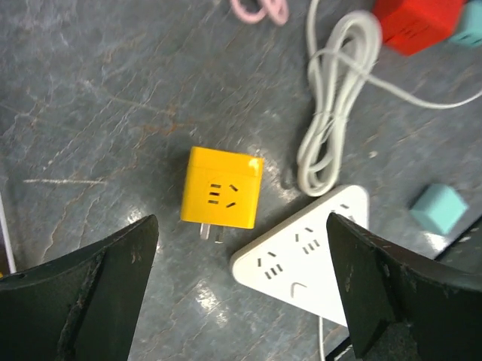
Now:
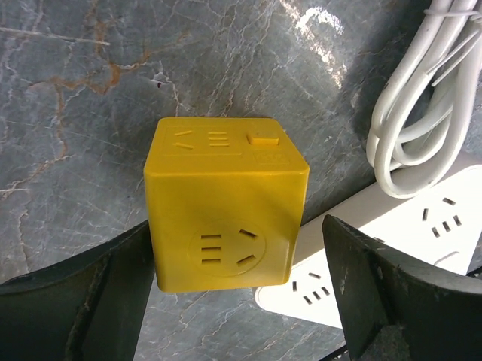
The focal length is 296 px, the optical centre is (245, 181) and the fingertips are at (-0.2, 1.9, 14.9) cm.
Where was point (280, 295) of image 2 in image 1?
[250, 270]
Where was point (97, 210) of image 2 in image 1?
[140, 203]
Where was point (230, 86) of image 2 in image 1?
[227, 140]
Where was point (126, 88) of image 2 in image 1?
[177, 134]
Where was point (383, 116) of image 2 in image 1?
[302, 155]
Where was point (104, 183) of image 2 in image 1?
[150, 185]
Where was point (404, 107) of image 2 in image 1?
[311, 150]
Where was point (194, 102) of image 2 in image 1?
[209, 145]
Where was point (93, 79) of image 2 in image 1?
[162, 128]
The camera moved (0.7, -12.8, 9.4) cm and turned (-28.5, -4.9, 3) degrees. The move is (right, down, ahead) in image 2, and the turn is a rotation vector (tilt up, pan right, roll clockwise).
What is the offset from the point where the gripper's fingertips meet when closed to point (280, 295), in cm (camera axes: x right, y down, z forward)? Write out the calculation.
In image 1: (250, 270)
Lens distortion: small
Without the rotation = (250, 270) rotated by (28.5, 4.9, -3) degrees = (276, 118)
Parallax in y = 118 - 295 = -177 px
Pixels from centre = 118 - 181 = -63 px
Depth = (focal length × move down - pixels from centre × move ahead) / parallax = (296 × (-12.8) - (-63) × 9.4) / (-177) = (-3788.8 - (-592.2)) / (-177) = -3196.6 / (-177) = 18.1 cm
Right of the camera = (x - centre x) × depth / focal length = (280 - 245) × 18.1 / 296 = 2.1 cm
Down from the camera = (y - centre y) × depth / focal length = (295 - 181) × 18.1 / 296 = 7.0 cm
From the fingertips = (right, down, depth) - fingertips = (2.1, 7.0, 18.1) - (-0.2, 1.9, 14.9) = (2.3, 5.1, 3.2) cm
If I closed now, would that point be between the fingertips? no
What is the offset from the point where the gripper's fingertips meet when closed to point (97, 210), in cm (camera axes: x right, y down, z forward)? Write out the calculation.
In image 1: (140, 203)
Lens distortion: small
Without the rotation = (140, 203) rotated by (28.5, 4.9, -3) degrees = (158, 55)
Parallax in y = 55 - 210 = -155 px
Pixels from centre = 55 - 181 = -126 px
Depth = (focal length × move down - pixels from centre × move ahead) / parallax = (296 × (-12.8) - (-126) × 9.4) / (-155) = (-3788.8 - (-1184.4)) / (-155) = -2604.4 / (-155) = 16.8 cm
Right of the camera = (x - centre x) × depth / focal length = (97 - 245) × 16.8 / 296 = -8.4 cm
Down from the camera = (y - centre y) × depth / focal length = (210 - 181) × 16.8 / 296 = 1.6 cm
From the fingertips = (right, down, depth) - fingertips = (-8.4, 1.6, 16.8) - (-0.2, 1.9, 14.9) = (-8.2, -0.3, 1.9) cm
If I closed now, would that point be between the fingertips? no
